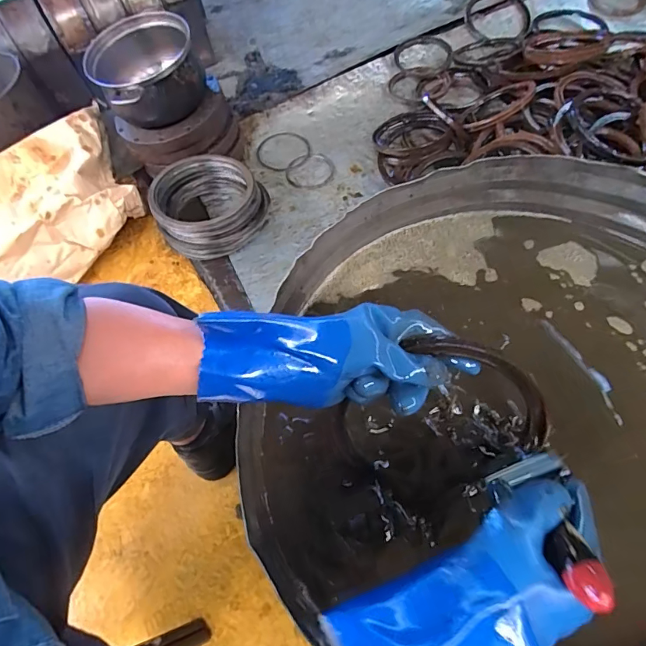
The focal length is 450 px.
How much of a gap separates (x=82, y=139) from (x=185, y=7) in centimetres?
49.9

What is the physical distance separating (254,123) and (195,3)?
0.398m

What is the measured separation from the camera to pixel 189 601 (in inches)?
26.85

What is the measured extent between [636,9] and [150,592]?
1.895m

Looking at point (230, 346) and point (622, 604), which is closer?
point (230, 346)

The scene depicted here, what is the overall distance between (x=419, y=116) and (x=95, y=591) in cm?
112.5

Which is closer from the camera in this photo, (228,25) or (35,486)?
(35,486)

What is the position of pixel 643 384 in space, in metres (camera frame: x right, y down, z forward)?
(0.342, 0.065, 0.473)

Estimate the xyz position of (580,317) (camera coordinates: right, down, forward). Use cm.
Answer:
(29.9, -0.6, 51.5)

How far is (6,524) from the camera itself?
1.267 feet

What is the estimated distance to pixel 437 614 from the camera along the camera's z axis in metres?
0.265

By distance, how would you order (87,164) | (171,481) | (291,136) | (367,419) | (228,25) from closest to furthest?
(367,419) < (171,481) < (87,164) < (291,136) < (228,25)

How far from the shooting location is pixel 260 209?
0.920m

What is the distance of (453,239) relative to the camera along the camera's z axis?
0.578m

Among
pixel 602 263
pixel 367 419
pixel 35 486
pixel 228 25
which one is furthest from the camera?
pixel 228 25

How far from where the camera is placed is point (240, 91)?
1.145 meters

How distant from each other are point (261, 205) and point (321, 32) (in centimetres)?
74.9

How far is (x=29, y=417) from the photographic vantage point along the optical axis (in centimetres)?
31.9

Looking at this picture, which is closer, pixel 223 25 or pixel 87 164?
pixel 87 164

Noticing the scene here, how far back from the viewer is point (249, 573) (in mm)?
693

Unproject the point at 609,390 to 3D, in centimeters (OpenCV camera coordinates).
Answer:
(30.8, 7.2, 47.7)

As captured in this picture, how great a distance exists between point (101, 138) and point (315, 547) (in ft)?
3.272

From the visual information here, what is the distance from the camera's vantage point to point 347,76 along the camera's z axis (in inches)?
44.81
